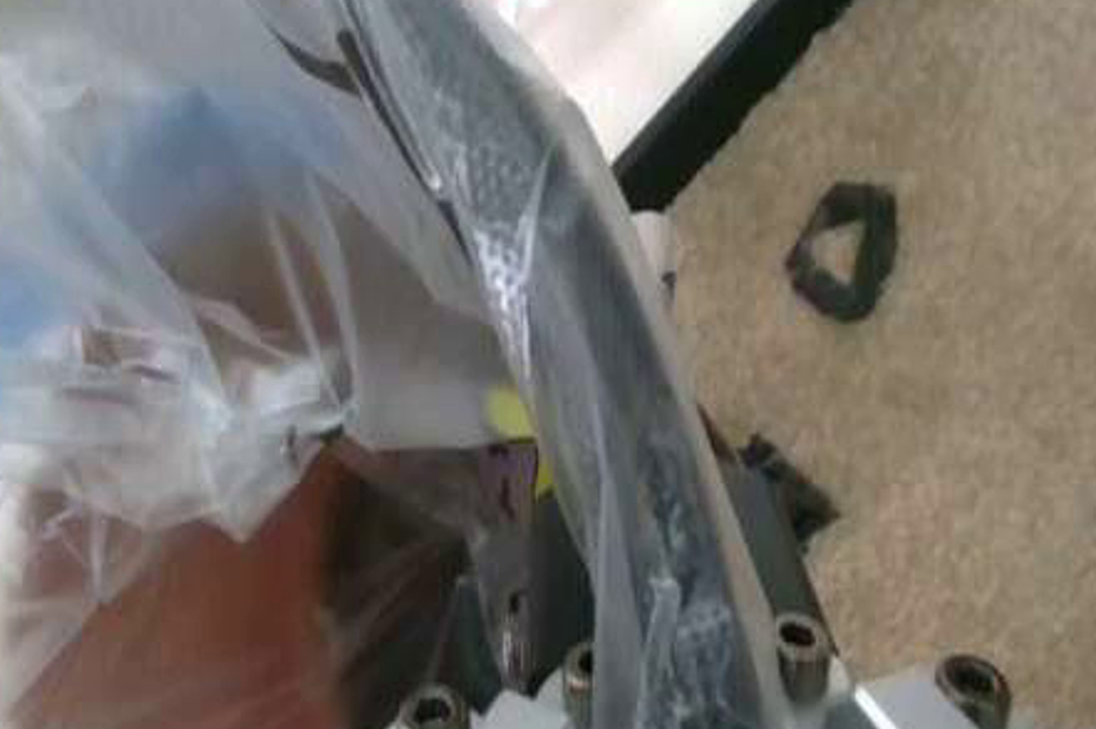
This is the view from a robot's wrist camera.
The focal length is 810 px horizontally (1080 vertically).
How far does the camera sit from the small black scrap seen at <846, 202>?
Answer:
471 mm.
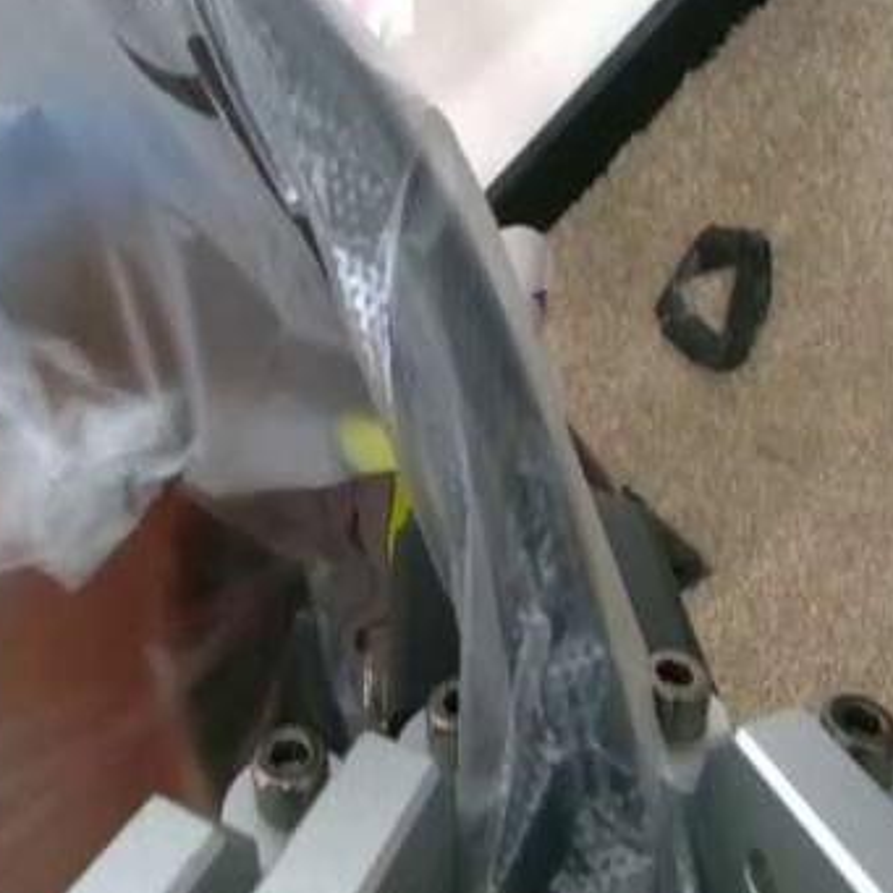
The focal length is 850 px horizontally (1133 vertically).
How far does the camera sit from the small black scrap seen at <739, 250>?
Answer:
471 mm.
